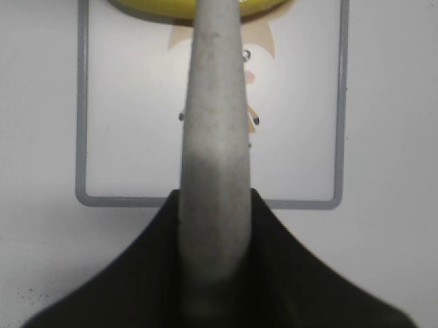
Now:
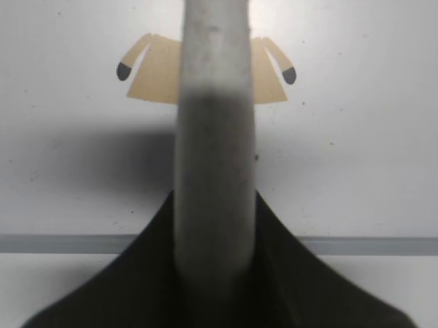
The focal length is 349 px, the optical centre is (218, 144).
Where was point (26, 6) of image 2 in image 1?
[140, 87]
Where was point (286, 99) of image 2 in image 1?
[255, 132]
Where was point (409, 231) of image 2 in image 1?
[311, 194]
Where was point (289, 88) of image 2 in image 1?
[256, 126]
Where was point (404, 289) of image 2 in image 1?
[311, 226]
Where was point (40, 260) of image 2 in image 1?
[131, 211]
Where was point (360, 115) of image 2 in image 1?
[287, 140]
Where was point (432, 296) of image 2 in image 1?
[325, 229]
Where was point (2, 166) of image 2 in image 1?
[120, 160]
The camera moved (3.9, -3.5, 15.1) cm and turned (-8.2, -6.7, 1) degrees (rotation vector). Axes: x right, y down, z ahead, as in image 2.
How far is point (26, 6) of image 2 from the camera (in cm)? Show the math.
In image 1: (140, 87)
Lens distortion: small
Without the rotation = (140, 87) rotated by (8.2, 6.7, -1) degrees = (179, 37)
Shift in x = 179 - 26 = 153 px
Pixels from centre = 179 - 218 = -39 px
Depth = (focal length * move right - pixels from centre * move ahead) / shift = (349 * 3.9 - (-39) * 15.1) / 153 = (1361.1 - (-588.9)) / 153 = 1950 / 153 = 12.7 cm
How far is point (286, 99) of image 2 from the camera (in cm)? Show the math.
In image 1: (255, 132)
Lens distortion: small
Without the rotation = (255, 132) rotated by (8.2, 6.7, -1) degrees = (297, 80)
Shift in y = 80 - 99 = -19 px
Pixels from centre = 80 - 144 = -64 px
Depth = (focal length * move down - pixels from centre * move ahead) / shift = (349 * (-3.5) - (-64) * 15.1) / (-19) = (-1221.5 - (-966.4)) / (-19) = -255.1 / (-19) = 13.4 cm
